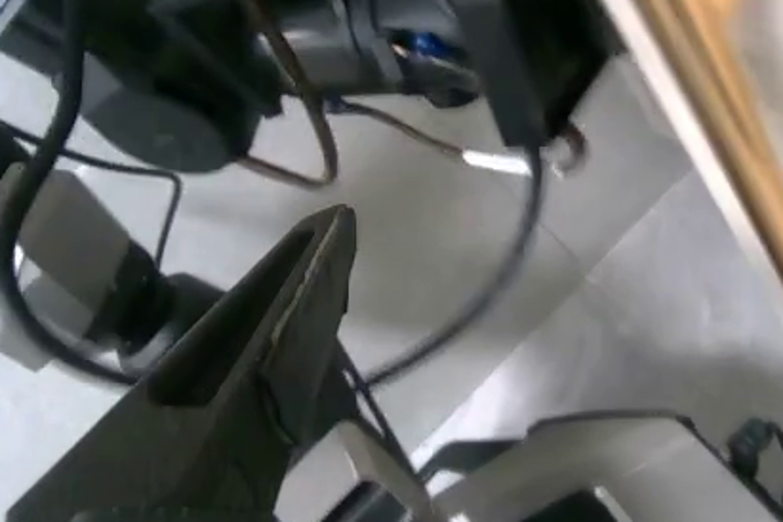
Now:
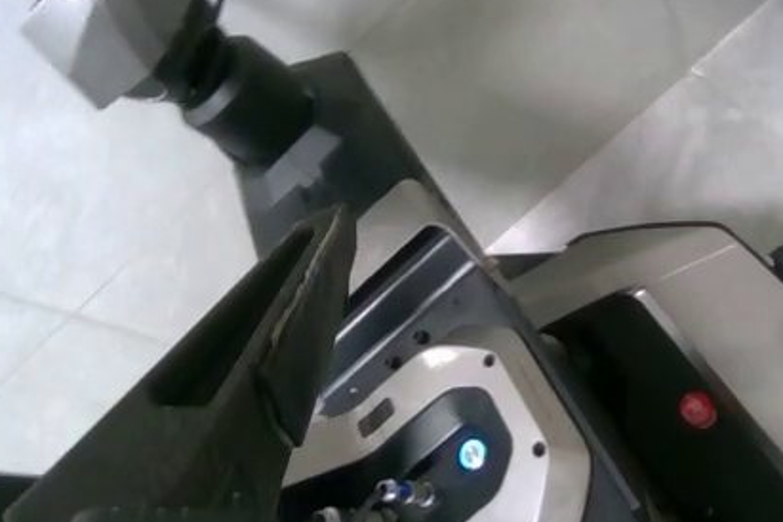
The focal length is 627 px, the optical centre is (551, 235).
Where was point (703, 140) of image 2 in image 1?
[600, 353]
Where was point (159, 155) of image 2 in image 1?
[16, 455]
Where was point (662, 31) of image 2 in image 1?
[548, 252]
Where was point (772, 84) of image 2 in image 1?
[660, 297]
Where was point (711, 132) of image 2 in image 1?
[607, 345]
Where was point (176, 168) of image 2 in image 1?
[37, 463]
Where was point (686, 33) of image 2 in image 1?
[574, 250]
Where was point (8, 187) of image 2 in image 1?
out of view
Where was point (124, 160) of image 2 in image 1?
out of view
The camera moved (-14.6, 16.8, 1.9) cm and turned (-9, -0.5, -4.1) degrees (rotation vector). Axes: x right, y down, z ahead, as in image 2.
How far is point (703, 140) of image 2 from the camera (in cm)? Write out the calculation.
Match in image 1: (600, 353)
Lens distortion: small
Without the rotation = (600, 353) rotated by (9, 0.5, 4.1) degrees = (600, 257)
Parallax in y = 257 − 140 = 117 px
Pixels from centre = 257 − 235 = 22 px
Depth = (focal length × move down − pixels from centre × move ahead) ÷ parallax = (627 × 16.8 − 22 × 1.9) ÷ 117 = (10533.6 − 41.8) ÷ 117 = 10491.8 ÷ 117 = 89.7 cm
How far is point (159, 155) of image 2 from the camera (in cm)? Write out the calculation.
Match in image 1: (16, 455)
Lens distortion: small
Without the rotation = (16, 455) rotated by (9, 0.5, 4.1) degrees = (34, 312)
Parallax in y = 312 − 155 = 157 px
Pixels from centre = 312 − 235 = 77 px
Depth = (focal length × move down − pixels from centre × move ahead) ÷ parallax = (627 × 16.8 − 77 × 1.9) ÷ 157 = (10533.6 − 146.3) ÷ 157 = 10387.3 ÷ 157 = 66.2 cm
